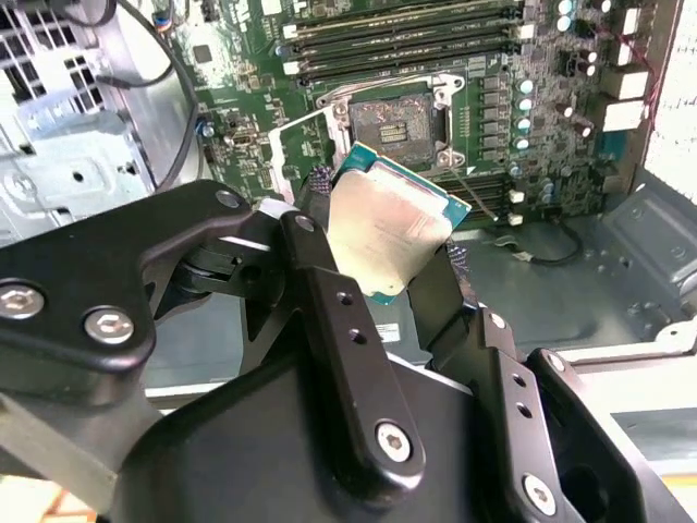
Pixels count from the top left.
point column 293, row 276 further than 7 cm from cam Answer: yes
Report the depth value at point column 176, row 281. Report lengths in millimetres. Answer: 100 mm
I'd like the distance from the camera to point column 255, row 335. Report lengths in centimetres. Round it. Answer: 11 cm
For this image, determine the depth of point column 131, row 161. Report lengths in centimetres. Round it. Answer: 25 cm
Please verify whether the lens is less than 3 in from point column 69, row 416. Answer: yes
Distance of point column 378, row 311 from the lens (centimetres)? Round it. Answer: 30 cm
